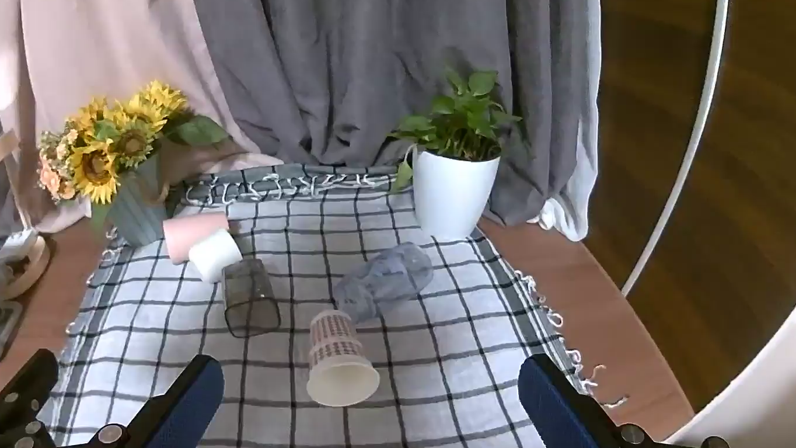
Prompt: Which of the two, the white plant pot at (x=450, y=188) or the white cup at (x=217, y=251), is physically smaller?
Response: white cup

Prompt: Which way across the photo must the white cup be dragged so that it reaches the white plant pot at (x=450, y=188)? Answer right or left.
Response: right

